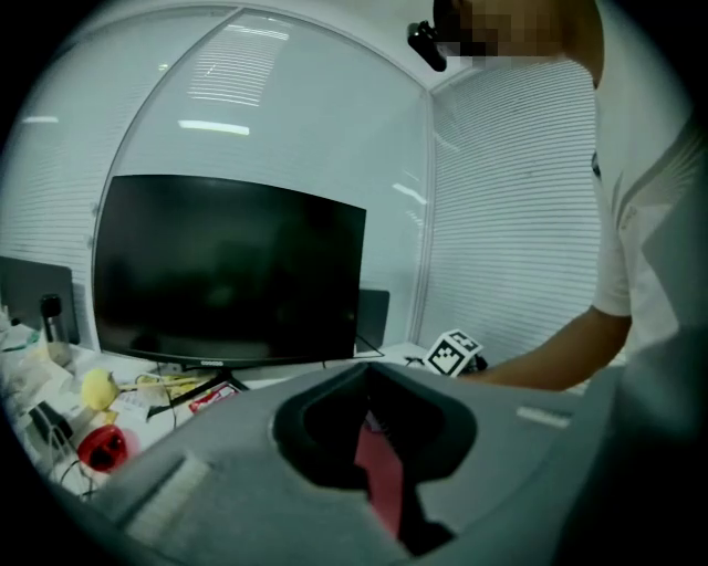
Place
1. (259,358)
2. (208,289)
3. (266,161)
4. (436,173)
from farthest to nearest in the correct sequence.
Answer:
(436,173) > (266,161) > (259,358) > (208,289)

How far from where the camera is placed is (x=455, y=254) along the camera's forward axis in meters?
0.698

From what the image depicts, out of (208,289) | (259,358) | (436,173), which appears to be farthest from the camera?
(436,173)

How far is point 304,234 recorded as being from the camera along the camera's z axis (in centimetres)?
34.1

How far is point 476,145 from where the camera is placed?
0.575m

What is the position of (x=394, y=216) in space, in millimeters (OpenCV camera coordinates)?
(152, -290, 699)

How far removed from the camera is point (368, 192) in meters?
0.623

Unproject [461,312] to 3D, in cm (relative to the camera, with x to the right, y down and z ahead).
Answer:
(44.2, 13.3, 65.4)

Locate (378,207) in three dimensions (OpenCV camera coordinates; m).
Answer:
(0.079, -0.310, 0.656)

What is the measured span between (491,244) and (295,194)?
0.709m

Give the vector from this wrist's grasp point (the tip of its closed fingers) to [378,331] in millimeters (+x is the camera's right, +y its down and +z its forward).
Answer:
(69, 147, 545)

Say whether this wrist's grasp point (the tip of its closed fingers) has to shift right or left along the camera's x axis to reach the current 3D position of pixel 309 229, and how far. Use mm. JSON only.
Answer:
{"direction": "left", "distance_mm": 118}

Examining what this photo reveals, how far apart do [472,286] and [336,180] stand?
684 millimetres

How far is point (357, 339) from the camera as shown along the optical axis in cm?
61.1

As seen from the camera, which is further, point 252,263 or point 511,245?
point 511,245

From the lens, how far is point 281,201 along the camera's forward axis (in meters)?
0.312

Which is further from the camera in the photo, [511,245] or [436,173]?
[436,173]

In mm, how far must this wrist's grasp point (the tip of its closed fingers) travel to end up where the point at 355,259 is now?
311

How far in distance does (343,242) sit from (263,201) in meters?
0.195

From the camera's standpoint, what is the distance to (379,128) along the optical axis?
0.610 metres

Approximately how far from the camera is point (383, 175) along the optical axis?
2.123 ft

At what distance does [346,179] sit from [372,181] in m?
0.118

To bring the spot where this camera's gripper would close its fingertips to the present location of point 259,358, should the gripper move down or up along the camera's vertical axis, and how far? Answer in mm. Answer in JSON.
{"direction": "down", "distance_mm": 112}

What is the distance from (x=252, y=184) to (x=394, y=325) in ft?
2.469

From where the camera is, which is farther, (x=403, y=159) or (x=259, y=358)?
(x=403, y=159)

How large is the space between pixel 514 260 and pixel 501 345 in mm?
324

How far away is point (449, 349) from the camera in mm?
254
